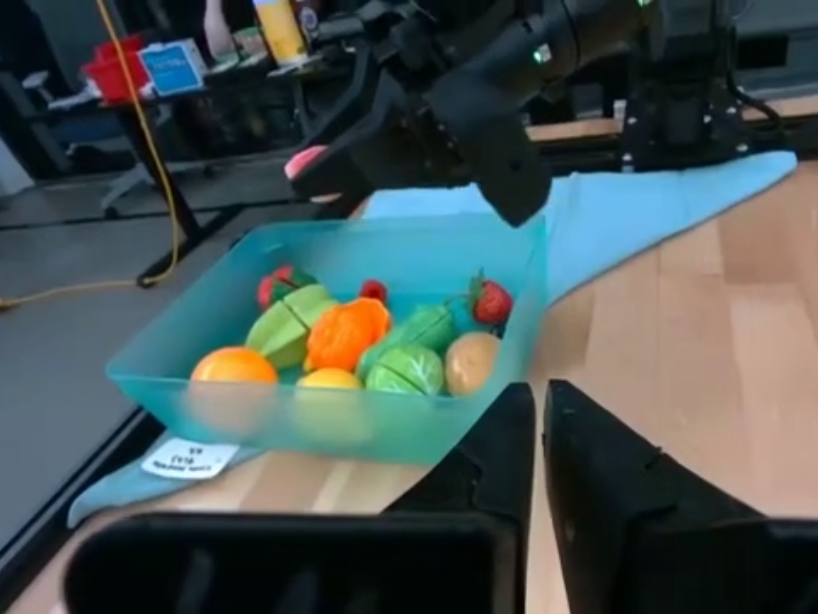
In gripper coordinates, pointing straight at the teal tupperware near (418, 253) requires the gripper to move down.
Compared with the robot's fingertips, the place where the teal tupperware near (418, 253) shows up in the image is higher.
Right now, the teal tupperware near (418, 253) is 351 mm from the gripper tips.
